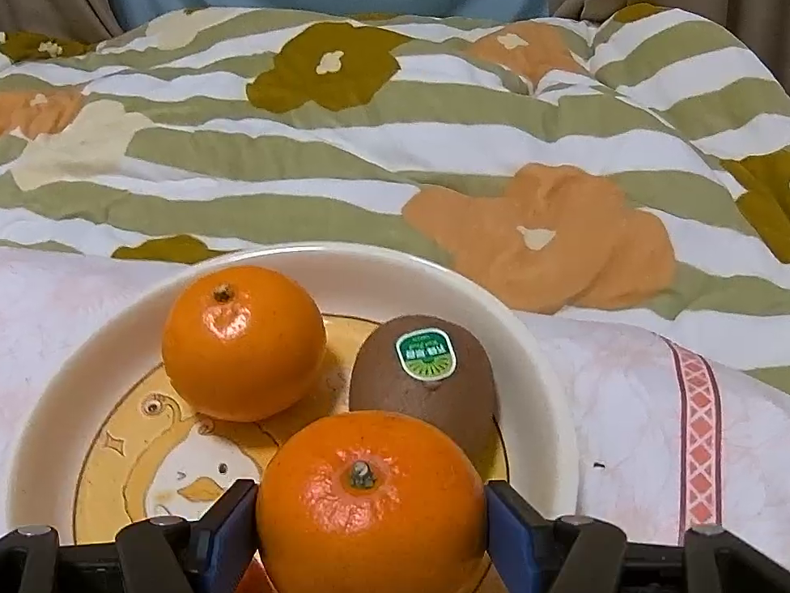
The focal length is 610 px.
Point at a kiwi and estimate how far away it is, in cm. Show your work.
Pixel: (459, 400)
Edge pixels: (360, 348), (495, 404)
Apparent span = sqrt((495 - 360)**2 + (404 - 348)**2) = 146 px
Actual span ~ 5.0 cm
Depth = focal length * actual span / apparent span = 610 * 5.0 / 146 = 20.9 cm
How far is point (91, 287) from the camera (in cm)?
31.5
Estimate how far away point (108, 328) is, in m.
0.240
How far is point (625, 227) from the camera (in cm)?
56.2
